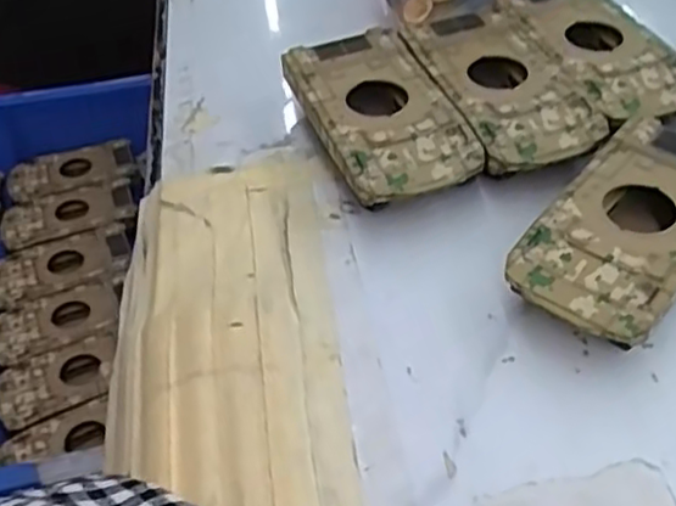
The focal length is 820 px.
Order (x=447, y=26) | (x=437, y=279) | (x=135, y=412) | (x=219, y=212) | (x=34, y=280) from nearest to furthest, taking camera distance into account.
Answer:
1. (x=135, y=412)
2. (x=437, y=279)
3. (x=219, y=212)
4. (x=447, y=26)
5. (x=34, y=280)

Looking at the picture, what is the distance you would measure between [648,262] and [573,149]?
0.064 metres

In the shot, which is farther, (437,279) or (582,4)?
(582,4)

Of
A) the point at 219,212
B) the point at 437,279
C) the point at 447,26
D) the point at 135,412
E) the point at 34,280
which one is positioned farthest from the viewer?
the point at 34,280

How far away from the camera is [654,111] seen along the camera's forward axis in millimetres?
317

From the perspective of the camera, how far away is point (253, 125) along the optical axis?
13.73 inches

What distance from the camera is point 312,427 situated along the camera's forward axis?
0.815ft

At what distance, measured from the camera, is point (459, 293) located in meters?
0.281

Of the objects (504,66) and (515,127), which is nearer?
(515,127)

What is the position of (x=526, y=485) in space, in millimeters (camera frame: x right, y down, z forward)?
(53, 66, 230)

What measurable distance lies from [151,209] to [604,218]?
0.170 m

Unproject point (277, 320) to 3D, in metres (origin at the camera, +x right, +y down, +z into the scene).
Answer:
(-0.020, 0.022, 0.272)

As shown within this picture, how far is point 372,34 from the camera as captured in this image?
0.351 m

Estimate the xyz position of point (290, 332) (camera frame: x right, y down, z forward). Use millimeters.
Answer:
(-15, 26, 270)

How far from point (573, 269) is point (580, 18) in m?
0.150

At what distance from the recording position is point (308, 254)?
0.298 m

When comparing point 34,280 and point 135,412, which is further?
point 34,280

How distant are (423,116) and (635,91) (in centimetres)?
8.7

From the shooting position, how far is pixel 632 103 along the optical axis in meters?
0.318

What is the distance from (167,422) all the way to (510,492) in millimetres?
102

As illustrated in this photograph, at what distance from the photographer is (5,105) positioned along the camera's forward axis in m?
0.638

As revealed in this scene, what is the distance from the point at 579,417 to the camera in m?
0.247

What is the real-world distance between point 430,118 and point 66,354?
1.063 ft
